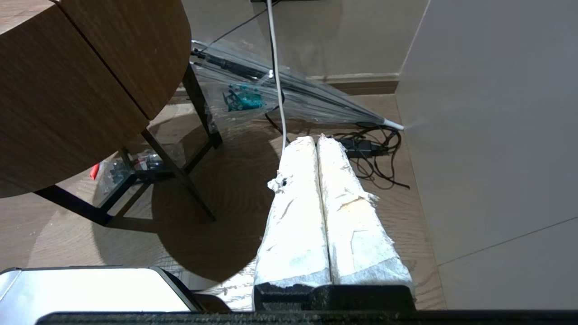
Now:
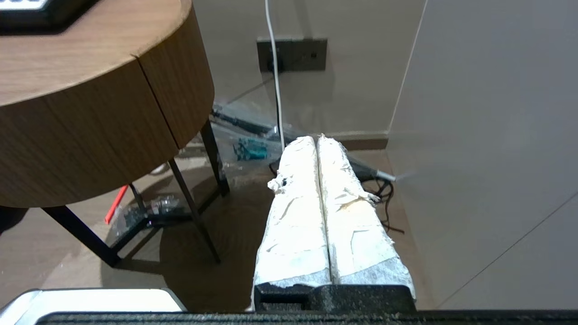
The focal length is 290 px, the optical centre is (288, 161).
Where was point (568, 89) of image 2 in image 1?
out of view
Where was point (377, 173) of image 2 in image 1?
[384, 122]
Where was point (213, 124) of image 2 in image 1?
[198, 68]
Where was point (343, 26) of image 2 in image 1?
out of view
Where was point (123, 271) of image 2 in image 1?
[116, 229]
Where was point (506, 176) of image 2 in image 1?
[550, 152]
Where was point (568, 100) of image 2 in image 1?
out of view
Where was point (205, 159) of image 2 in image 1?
[192, 107]
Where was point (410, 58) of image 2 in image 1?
out of view
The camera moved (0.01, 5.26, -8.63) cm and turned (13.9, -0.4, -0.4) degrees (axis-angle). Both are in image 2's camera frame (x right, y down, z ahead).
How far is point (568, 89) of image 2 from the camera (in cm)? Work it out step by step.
Match in image 1: out of view, so can't triangulate
Depth ≈ 32.2 cm
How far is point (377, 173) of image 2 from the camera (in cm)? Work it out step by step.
Match in image 1: (384, 122)
Lens distortion: small
Without the rotation = (384, 122) rotated by (-13.9, 0.4, 0.4) degrees = (386, 193)
Disparity in y = 193 − 173 = 20 px
Pixels from centre = 193 − 161 = 32 px
Depth = (focal length × move down − pixels from centre × move ahead) ÷ disparity = (290 × 5.26 − 32 × (-8.63)) ÷ 20 = (1525.4 − (-276.16)) ÷ 20 = 1801.56 ÷ 20 = 90.1 cm
